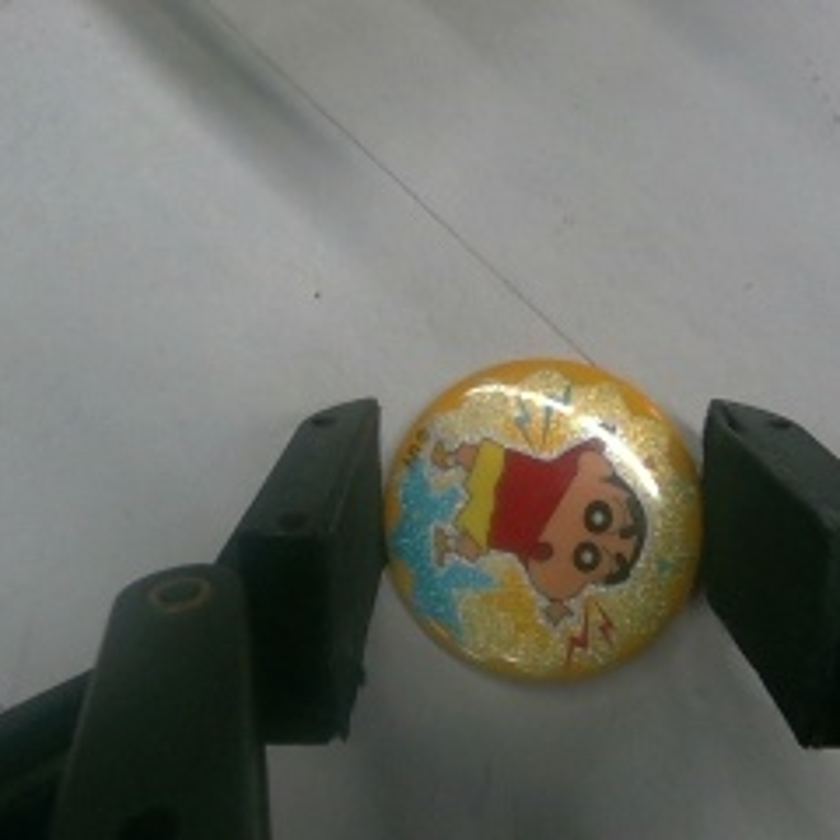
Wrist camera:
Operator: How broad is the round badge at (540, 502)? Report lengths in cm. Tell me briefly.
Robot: The estimated width of the round badge at (540, 502) is 3.7 cm.
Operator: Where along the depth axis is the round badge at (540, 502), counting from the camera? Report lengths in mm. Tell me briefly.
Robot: The round badge at (540, 502) has a depth from the camera of 89 mm.
